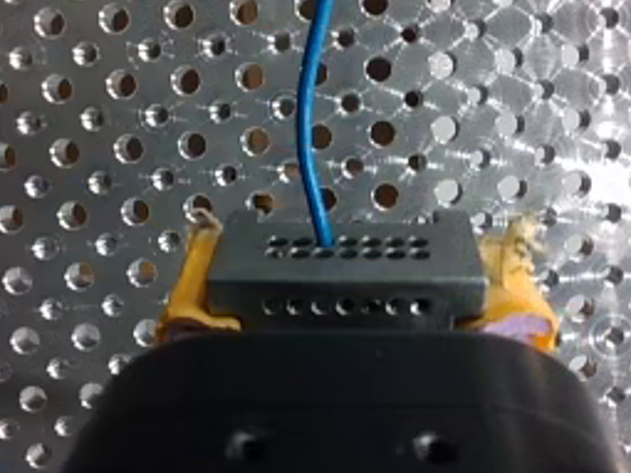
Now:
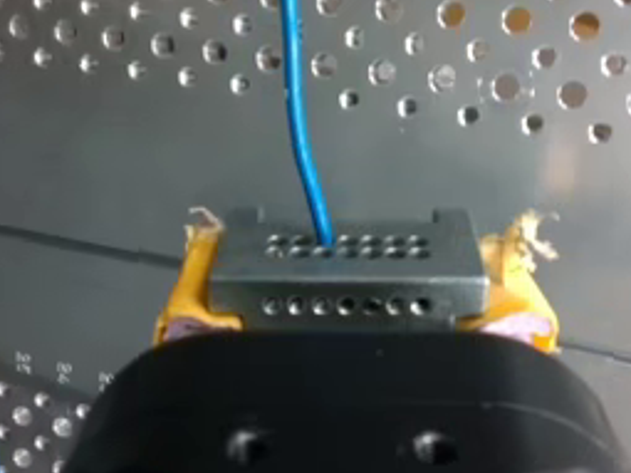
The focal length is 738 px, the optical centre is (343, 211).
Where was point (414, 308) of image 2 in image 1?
moved
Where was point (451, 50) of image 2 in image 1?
out of view
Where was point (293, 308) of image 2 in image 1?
moved
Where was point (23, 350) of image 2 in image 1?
out of view
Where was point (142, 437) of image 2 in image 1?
on the gripper
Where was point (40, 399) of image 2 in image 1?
out of view
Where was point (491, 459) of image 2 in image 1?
on the gripper
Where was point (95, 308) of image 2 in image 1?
out of view
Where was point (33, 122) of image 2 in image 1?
out of view
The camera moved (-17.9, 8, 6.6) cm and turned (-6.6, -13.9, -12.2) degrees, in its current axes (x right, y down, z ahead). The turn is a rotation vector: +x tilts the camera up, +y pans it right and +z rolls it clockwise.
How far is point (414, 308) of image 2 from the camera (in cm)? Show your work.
In image 1: it moved, so can't triangulate
Estimated depth: about 11.4 cm
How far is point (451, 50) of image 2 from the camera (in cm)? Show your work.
In image 1: out of view, so can't triangulate
Estimated depth: about 23.4 cm
